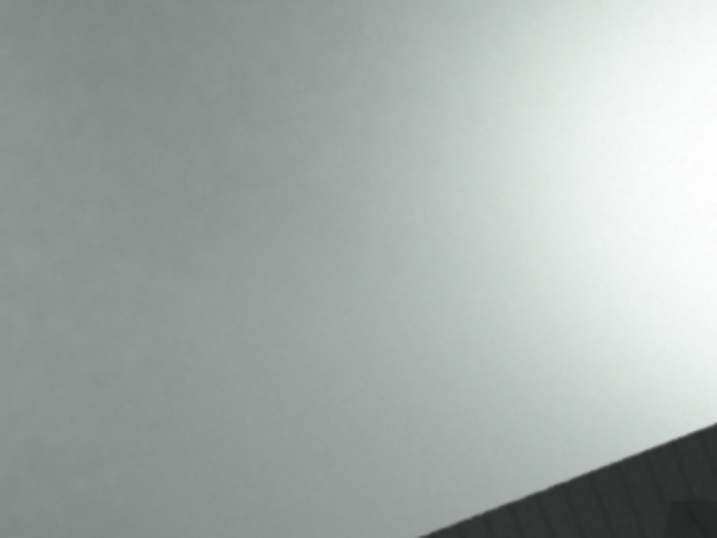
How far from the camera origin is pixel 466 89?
0.26 metres

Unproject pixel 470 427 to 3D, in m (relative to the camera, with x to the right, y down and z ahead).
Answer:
(0.033, 0.047, 0.292)

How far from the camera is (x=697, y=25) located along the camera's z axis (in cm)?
25.9

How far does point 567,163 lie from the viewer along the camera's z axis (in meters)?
0.27

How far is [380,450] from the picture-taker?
290 millimetres

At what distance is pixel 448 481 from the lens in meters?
0.30

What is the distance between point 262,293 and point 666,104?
11.6 cm

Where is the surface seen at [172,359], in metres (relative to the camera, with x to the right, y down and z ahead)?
(-0.053, 0.026, 0.272)

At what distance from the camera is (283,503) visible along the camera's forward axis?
29.3 cm

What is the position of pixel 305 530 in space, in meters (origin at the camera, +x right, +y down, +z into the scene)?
(-0.016, 0.081, 0.297)

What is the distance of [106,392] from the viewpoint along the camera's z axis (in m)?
0.27

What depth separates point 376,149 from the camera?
0.849 feet

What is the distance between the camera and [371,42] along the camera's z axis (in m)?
0.25
